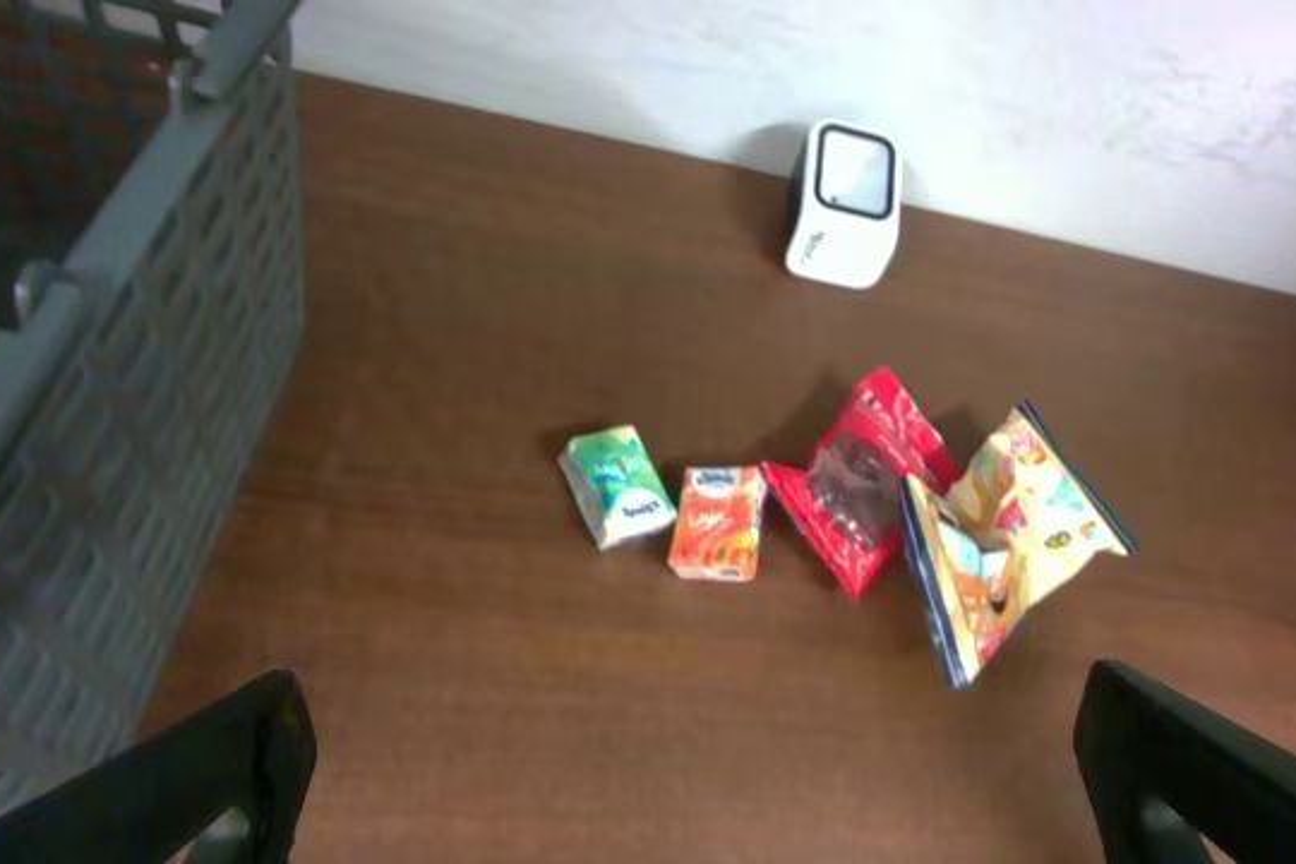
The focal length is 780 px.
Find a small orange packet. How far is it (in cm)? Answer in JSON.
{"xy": [716, 538], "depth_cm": 50.2}
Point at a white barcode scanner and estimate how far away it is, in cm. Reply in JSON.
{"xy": [846, 183], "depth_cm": 67.0}
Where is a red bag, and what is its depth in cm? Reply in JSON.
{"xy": [882, 445], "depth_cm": 57.1}
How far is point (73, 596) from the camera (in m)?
0.271
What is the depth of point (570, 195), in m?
0.677
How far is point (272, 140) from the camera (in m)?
0.360
